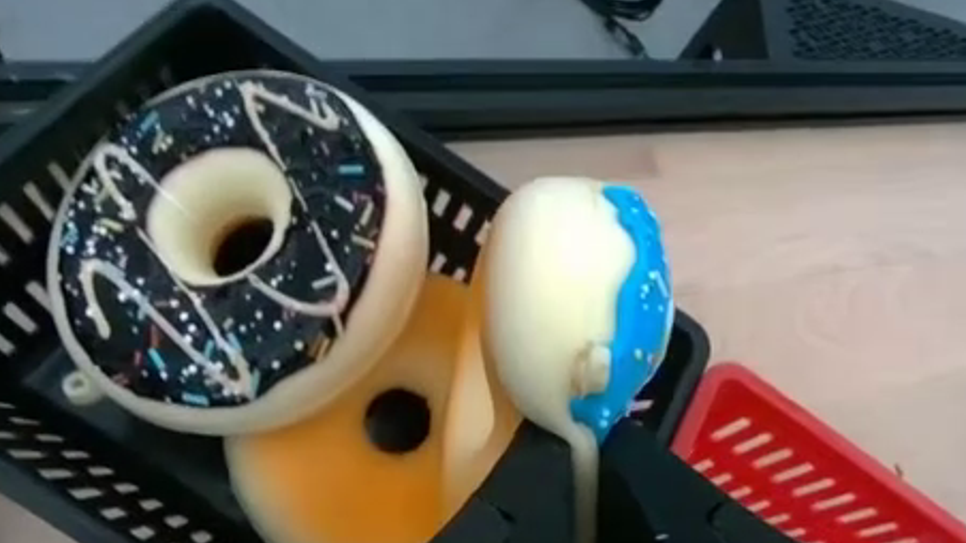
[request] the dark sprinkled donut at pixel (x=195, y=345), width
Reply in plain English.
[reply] The real width of the dark sprinkled donut at pixel (x=195, y=345) is roughly 7.1cm.
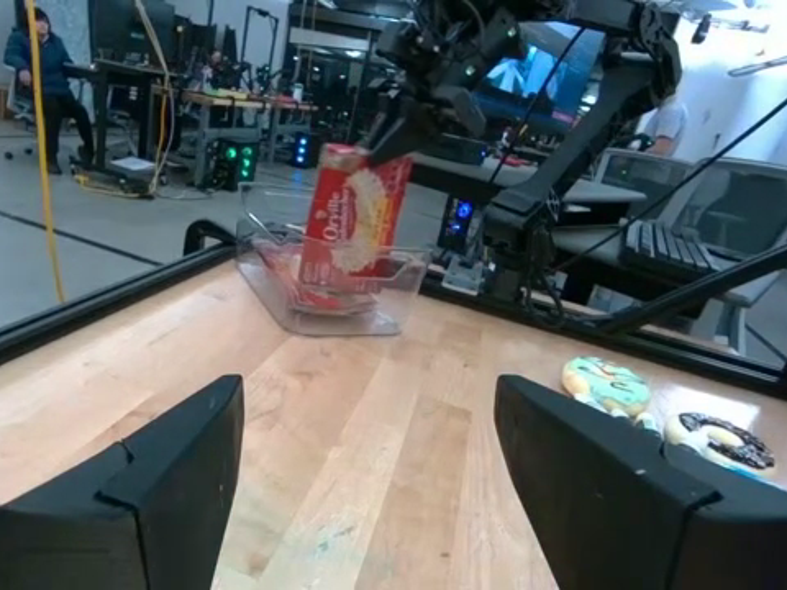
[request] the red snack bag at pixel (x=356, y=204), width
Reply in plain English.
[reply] The real width of the red snack bag at pixel (x=356, y=204) is roughly 9.5cm.
